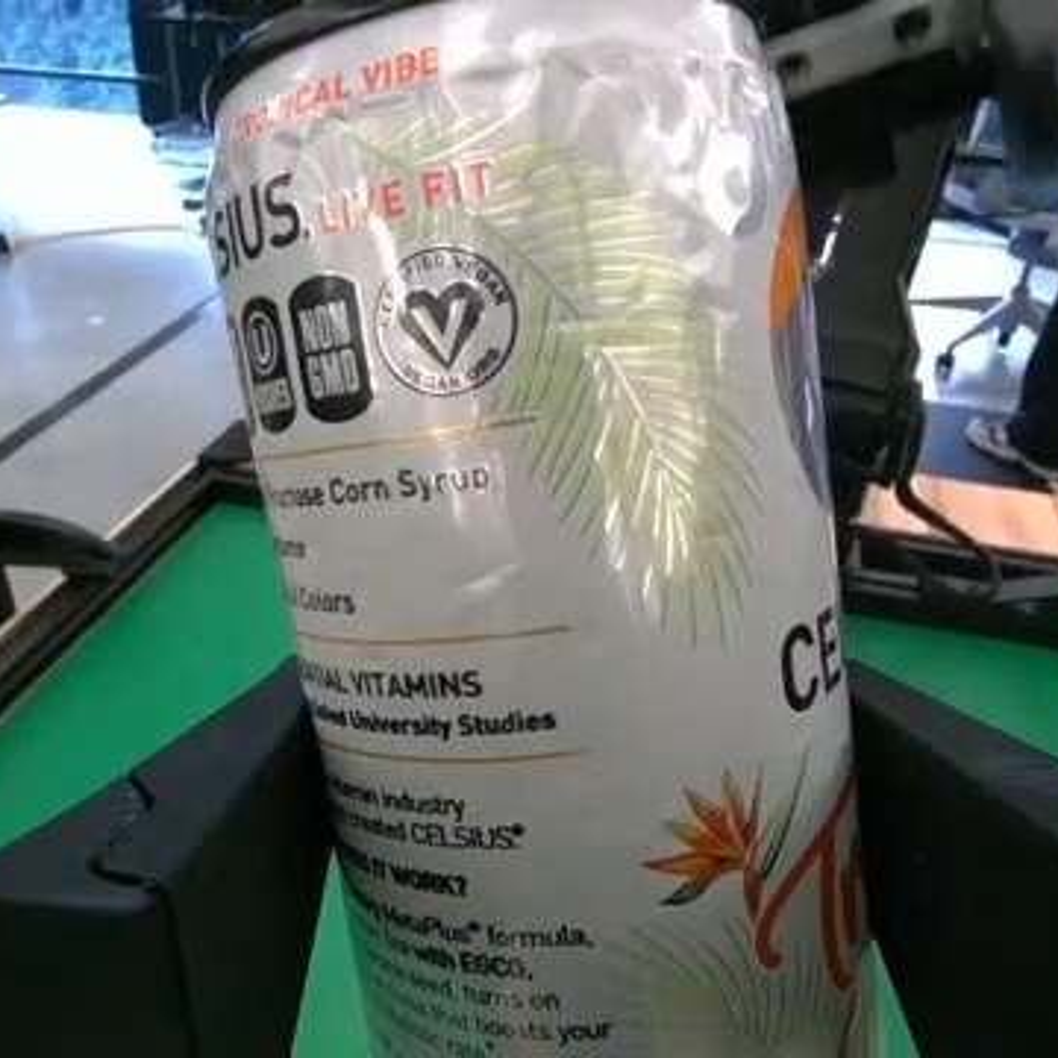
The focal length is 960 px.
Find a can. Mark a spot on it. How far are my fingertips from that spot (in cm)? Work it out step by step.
Where the fingertips would meet: at (582, 704), depth ≈ 11.0 cm
Can: at (545, 530), depth ≈ 7.5 cm
Forward = object depth - fingertip depth = 7.5 - 11.0 = -3.5 cm
Right of the fingertips ≈ -0.6 cm
Down from the fingertips ≈ -2.0 cm
Total distance = sqrt(forward^2 + right^2 + down^2) = sqrt((-3.5)^2 + (-0.6)^2 + (-2.0)^2) = 4.1 cm
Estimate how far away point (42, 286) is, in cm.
339.1
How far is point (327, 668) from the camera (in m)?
0.085
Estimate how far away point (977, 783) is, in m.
0.075
